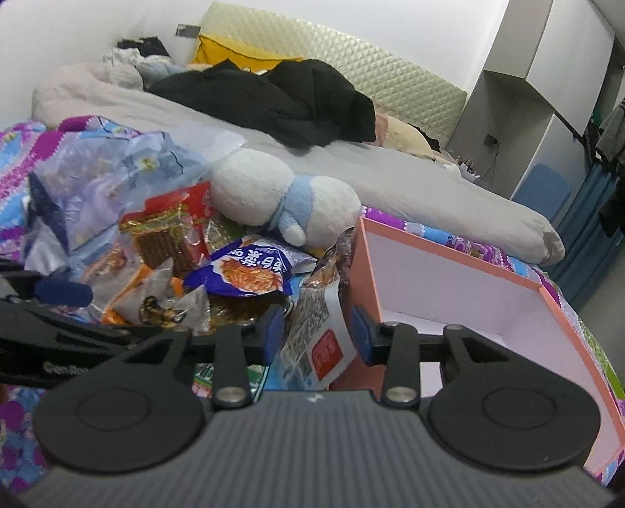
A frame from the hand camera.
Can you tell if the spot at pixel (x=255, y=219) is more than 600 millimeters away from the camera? No
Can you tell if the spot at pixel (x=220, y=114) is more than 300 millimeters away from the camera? Yes
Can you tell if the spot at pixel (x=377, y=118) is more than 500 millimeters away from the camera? Yes
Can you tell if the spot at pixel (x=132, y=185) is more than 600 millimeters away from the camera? No
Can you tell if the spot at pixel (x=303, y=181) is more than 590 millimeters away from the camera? No
